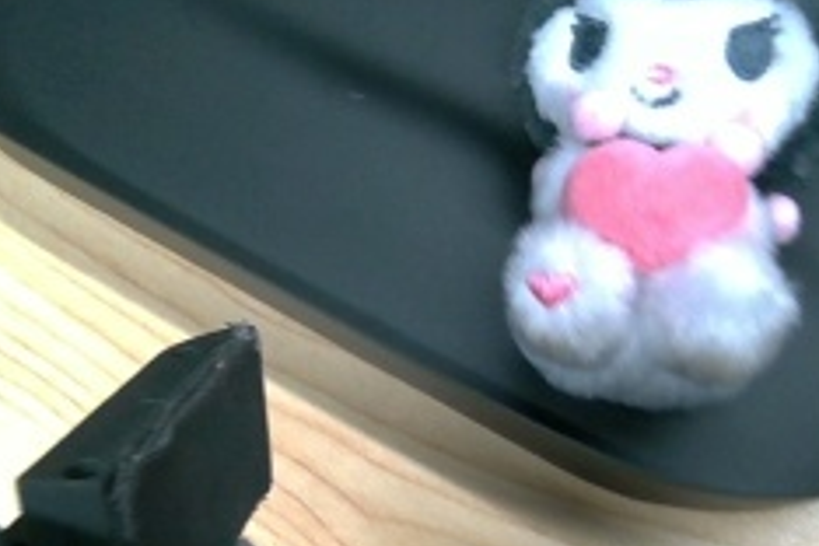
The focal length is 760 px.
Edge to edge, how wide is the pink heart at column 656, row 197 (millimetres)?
30 mm
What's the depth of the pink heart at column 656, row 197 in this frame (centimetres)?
12.9 cm
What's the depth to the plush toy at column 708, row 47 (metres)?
0.142 m
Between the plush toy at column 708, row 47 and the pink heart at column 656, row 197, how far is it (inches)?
1.4 in
